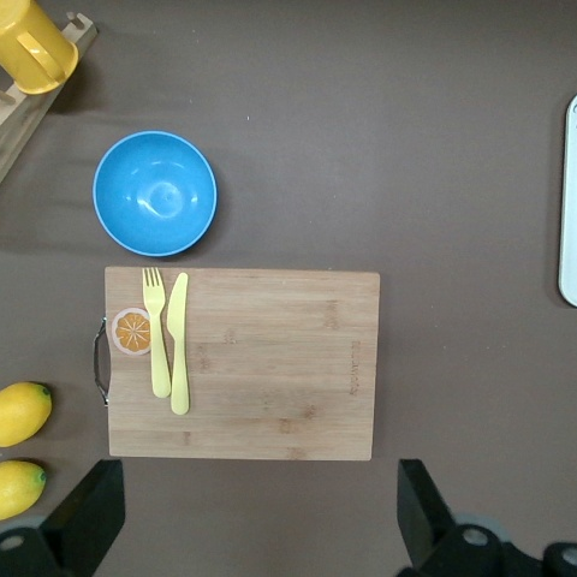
Suppose the orange at (131, 327) leans over sideways onto the small round fruit at (11, 417). Which side of the orange at (131, 327) should be propped, left or right, camera's view?
left

Quick one: tapping the pale yellow fork at (155, 299) to move it nearer the small round fruit at (11, 417). left or right side, as seen in the image?
right

If an object sitting exactly at the photo's centre swapped places with the pale yellow fork at (155, 299), which way would that object move, right or left?
left

